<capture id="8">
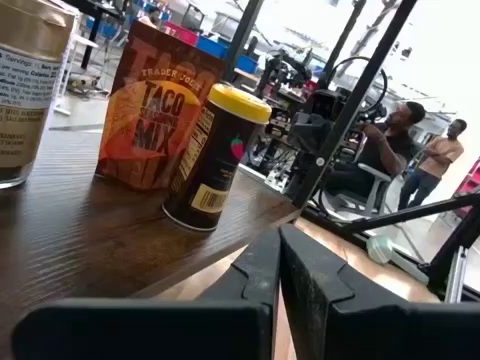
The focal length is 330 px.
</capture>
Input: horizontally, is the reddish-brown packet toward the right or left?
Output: left
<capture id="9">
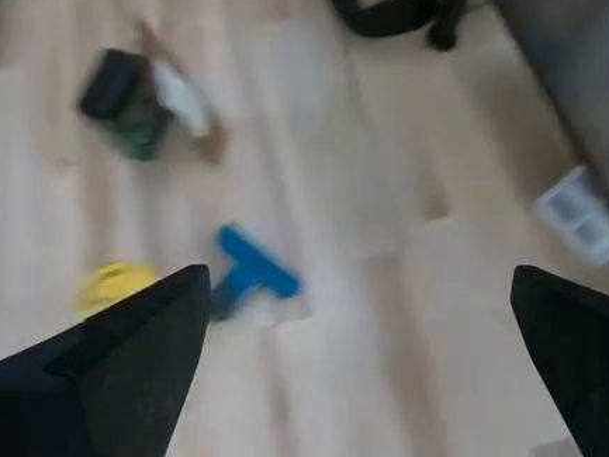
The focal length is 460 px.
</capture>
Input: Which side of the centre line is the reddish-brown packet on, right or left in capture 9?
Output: left
